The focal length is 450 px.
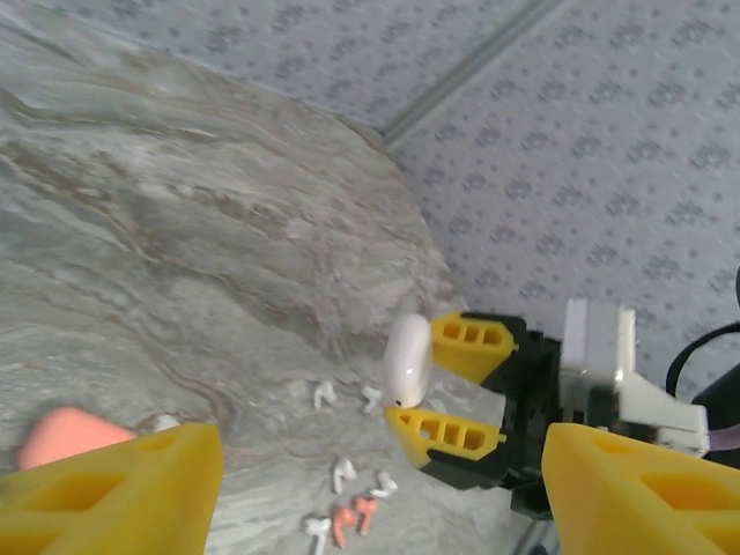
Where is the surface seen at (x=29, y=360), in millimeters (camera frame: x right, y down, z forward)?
(-216, 53, 287)

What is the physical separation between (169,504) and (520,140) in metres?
0.84

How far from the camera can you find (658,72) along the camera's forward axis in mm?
681

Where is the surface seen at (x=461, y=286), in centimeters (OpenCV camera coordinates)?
(18.3, 1.6, 88.0)

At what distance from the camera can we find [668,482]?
0.08 meters

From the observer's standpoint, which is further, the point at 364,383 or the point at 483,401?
the point at 483,401

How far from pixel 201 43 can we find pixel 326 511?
55.3cm

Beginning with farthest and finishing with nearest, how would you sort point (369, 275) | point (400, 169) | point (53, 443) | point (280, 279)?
point (400, 169) → point (369, 275) → point (280, 279) → point (53, 443)

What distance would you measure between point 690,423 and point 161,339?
34.7 cm

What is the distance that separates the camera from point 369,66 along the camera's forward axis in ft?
2.44

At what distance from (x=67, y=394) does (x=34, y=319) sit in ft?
0.18

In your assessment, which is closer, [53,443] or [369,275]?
[53,443]

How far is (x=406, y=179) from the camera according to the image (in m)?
0.93

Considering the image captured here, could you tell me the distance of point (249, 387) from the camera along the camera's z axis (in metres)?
0.40

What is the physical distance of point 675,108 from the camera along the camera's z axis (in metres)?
0.67

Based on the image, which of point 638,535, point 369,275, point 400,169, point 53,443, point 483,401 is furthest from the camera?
point 400,169

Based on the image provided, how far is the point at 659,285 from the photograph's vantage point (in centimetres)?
70.5

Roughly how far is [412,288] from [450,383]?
151mm

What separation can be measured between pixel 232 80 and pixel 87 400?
45.9 cm

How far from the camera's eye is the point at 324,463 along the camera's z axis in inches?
16.33

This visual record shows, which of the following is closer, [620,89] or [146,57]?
[146,57]

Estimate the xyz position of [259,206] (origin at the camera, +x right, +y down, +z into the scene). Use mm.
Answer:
(-124, -82, 521)

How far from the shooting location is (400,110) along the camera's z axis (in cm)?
89.6
